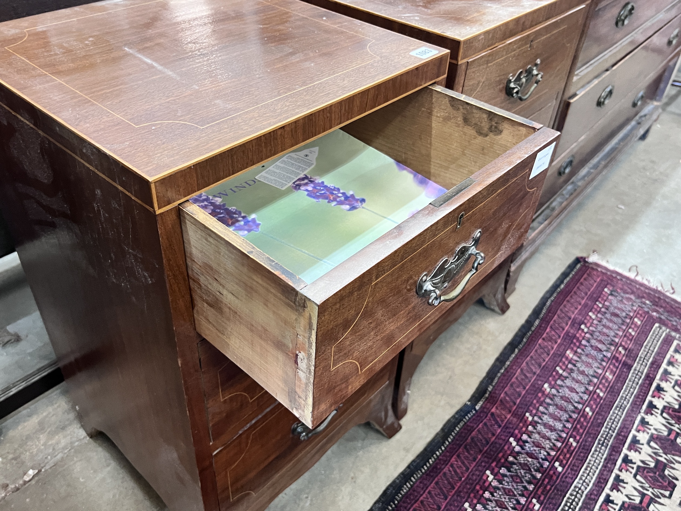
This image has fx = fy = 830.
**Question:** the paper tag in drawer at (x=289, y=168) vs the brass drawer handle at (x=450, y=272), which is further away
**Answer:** the paper tag in drawer

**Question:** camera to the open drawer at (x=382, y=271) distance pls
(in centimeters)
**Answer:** 89 cm

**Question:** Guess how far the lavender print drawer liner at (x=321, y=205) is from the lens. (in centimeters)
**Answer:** 117 cm

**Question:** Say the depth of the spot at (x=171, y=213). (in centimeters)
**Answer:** 89 cm

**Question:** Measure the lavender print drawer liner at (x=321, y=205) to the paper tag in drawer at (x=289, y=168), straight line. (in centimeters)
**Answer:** 10 cm

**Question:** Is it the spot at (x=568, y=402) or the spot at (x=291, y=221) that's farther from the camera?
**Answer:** the spot at (x=568, y=402)

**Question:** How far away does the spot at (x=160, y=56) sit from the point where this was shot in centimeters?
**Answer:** 105 cm

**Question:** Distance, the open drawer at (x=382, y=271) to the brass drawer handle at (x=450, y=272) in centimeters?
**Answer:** 17 cm

